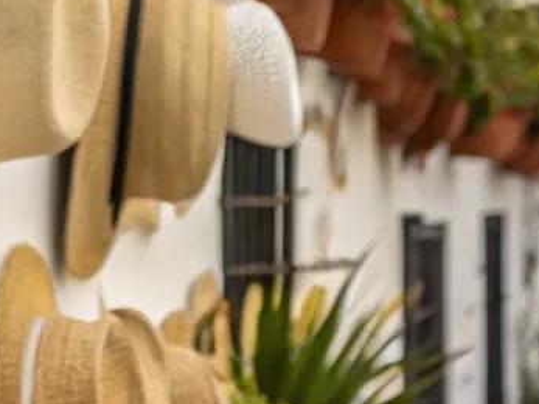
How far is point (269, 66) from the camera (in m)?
3.787
